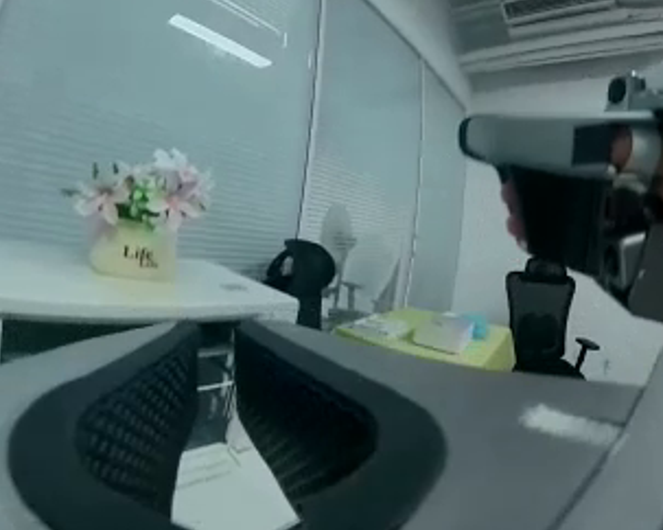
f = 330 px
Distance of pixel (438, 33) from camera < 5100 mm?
yes
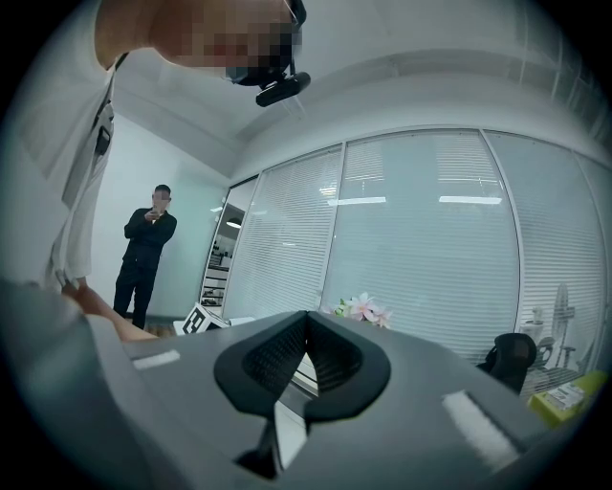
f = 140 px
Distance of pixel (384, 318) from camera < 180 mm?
no
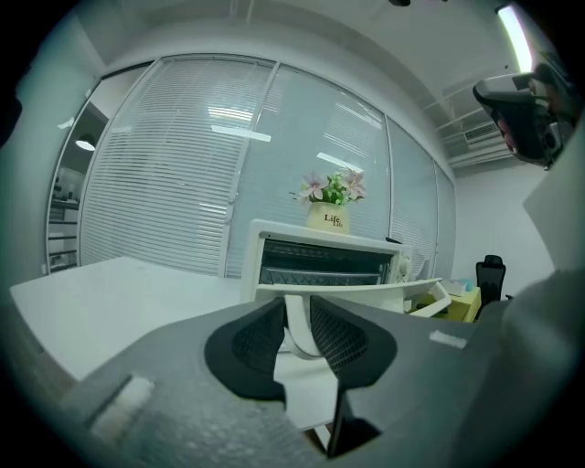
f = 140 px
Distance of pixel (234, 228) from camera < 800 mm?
yes
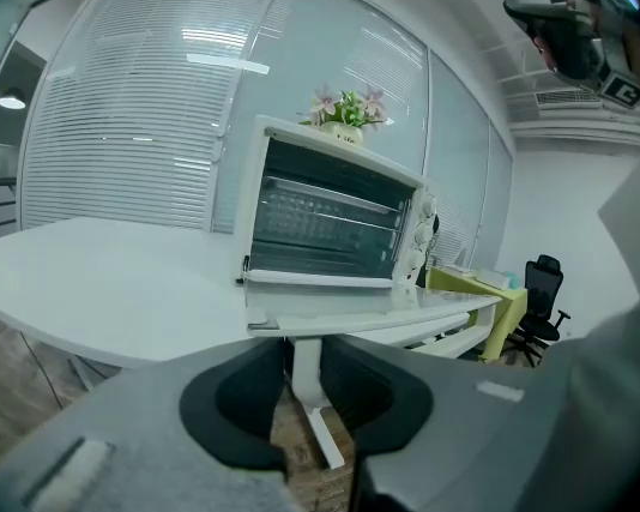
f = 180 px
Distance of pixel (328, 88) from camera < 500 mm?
yes
